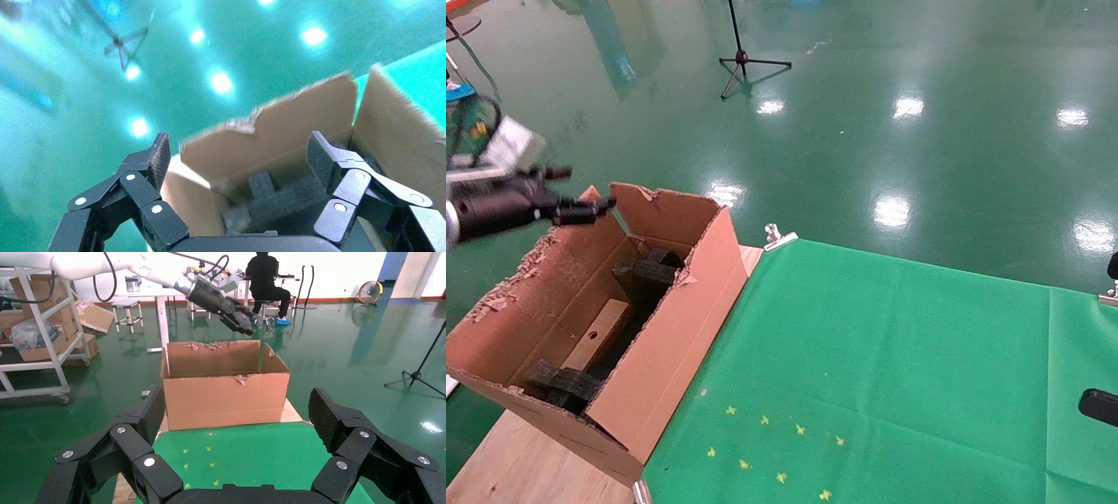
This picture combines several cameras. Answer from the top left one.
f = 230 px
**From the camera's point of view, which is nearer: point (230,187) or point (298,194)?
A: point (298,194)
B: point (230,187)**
A

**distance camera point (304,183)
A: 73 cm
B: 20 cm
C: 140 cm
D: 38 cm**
D

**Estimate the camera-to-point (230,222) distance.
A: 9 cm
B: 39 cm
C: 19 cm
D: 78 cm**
B

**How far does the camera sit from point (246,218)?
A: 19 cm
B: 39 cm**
B

